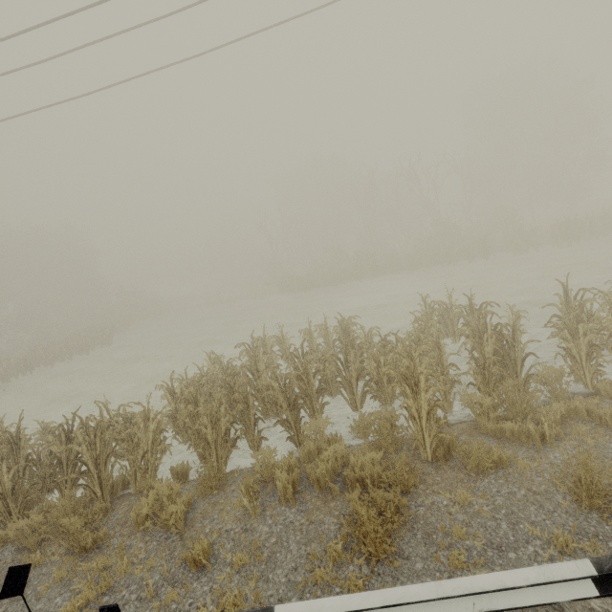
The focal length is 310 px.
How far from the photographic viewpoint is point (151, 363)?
18203mm

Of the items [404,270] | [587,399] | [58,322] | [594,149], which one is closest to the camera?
[587,399]

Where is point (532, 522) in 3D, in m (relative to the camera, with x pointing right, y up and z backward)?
(2.68, -2.57, -3.62)

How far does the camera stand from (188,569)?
161 inches

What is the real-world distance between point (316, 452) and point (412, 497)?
1964 millimetres

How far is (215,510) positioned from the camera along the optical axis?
16.4 ft

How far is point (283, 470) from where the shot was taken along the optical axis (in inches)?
200

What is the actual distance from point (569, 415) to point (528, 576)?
3948 mm

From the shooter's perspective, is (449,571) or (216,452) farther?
(216,452)

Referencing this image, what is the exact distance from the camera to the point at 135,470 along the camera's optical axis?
625cm

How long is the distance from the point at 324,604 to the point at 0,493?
663cm

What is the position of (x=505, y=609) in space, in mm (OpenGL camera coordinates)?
(1542, -2349, -2367)

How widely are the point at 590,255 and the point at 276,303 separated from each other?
21992mm

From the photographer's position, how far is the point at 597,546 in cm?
319

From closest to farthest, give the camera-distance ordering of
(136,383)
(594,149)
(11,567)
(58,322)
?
1. (11,567)
2. (136,383)
3. (594,149)
4. (58,322)

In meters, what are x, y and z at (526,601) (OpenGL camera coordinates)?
(1.70, -2.29, -2.36)

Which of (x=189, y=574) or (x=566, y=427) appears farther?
(x=566, y=427)

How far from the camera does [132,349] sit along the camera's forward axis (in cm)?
2362

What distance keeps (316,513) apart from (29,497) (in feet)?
18.8

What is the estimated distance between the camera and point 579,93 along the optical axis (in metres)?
34.5

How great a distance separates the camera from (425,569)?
3412 mm

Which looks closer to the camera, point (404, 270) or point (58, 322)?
point (404, 270)
